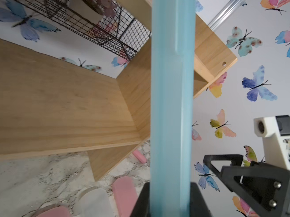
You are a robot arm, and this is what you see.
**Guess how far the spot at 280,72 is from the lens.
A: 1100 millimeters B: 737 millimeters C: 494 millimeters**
C

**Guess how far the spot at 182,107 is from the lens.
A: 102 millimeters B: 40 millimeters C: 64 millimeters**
C

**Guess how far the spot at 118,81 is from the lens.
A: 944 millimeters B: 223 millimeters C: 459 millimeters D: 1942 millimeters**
C

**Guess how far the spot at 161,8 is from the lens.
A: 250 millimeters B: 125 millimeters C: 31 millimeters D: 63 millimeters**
D

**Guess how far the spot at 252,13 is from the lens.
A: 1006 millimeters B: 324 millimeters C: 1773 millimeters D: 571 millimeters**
D

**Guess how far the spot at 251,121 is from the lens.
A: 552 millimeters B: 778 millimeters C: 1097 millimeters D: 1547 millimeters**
A

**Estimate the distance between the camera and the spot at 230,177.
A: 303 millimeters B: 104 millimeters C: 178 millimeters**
C

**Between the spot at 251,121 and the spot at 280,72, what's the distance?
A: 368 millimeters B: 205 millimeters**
B

